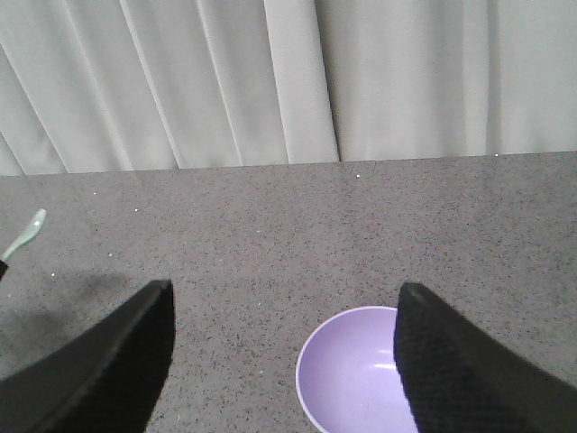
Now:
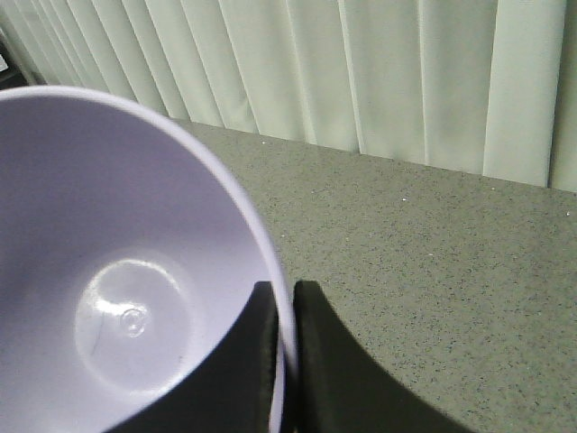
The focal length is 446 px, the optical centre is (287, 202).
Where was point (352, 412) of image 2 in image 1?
on the gripper
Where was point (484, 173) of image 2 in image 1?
[290, 161]
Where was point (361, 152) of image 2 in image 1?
[180, 166]
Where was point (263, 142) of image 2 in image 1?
[74, 179]
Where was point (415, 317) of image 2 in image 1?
[254, 282]
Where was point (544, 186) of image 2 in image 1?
[336, 161]
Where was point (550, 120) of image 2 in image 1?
[327, 102]
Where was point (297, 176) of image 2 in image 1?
[117, 200]
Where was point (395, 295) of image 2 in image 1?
[233, 271]
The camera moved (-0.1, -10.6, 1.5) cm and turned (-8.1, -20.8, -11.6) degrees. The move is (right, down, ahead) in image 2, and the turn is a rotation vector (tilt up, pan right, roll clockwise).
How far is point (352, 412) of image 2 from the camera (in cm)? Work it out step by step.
Same point in image 1: it moves with the camera, so can't triangulate
Depth by eye ≈ 6.3 cm
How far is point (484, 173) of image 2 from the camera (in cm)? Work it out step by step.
Same point in image 1: (290, 161)
Lens distortion: small
With the camera's turn undone = (290, 161) rotated by (8.1, 20.8, 11.6) degrees = (477, 109)
Parallax in y = 109 - 173 = -64 px
Pixels from centre = 109 - 202 = -93 px
Depth = (focal length · move down - pixels from centre · move ahead) / parallax = (446 · (-10.6) - (-93) · 1.5) / (-64) = (-4727.6 - (-139.5)) / (-64) = -4588.1 / (-64) = 71.7 cm
